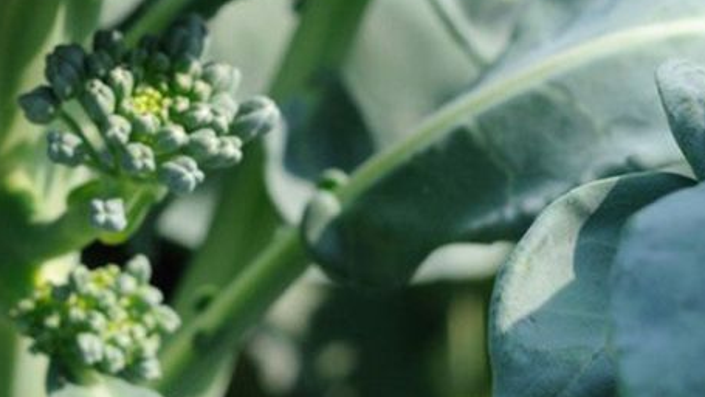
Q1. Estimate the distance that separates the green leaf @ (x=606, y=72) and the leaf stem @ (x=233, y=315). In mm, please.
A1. 59

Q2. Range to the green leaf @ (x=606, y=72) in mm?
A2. 383

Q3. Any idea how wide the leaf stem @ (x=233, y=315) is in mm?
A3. 7

